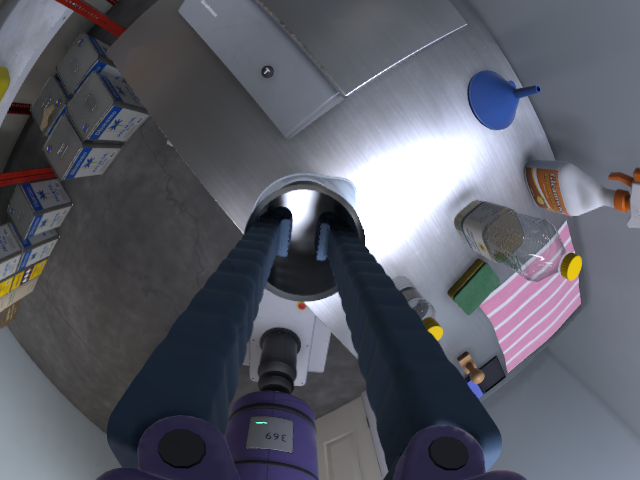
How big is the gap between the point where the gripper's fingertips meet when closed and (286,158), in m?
0.17

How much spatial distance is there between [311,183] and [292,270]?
0.10 m

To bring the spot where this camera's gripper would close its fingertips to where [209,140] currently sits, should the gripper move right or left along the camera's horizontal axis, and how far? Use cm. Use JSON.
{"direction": "left", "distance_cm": 15.7}

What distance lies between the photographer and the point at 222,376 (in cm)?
7.1

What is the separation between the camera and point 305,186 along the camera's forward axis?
22.7cm

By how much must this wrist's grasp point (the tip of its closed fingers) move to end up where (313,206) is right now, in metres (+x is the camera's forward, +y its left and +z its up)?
(0.048, -0.009, 0.034)

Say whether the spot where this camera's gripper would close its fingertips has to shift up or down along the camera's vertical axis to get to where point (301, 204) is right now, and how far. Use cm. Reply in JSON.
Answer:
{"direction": "up", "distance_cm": 3.6}

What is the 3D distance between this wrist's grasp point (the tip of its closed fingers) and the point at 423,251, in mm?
265

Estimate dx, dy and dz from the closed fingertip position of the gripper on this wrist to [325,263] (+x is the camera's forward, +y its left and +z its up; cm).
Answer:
(1.8, -2.4, -3.5)

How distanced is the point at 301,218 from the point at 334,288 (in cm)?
12.8

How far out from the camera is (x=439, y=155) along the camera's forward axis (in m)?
0.43

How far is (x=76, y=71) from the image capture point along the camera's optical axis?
769mm

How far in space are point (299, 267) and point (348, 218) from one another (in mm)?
83

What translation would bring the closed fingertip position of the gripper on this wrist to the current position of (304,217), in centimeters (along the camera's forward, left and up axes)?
(5.1, 0.2, 2.0)

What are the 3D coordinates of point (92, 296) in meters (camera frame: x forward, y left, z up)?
(1.403, 1.493, -0.371)

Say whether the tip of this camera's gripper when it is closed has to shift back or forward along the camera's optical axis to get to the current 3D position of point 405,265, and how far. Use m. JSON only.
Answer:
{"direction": "forward", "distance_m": 0.176}

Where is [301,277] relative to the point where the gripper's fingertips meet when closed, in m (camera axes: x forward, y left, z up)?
(-0.006, 0.002, -0.048)

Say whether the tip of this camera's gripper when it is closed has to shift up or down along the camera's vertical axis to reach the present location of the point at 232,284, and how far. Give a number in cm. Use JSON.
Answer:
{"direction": "down", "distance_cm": 2.8}

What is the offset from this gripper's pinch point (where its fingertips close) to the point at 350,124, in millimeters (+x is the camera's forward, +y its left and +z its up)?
(109, -65, 171)

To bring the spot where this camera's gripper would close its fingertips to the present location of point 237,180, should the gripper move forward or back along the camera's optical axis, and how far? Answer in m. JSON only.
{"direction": "forward", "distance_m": 0.121}
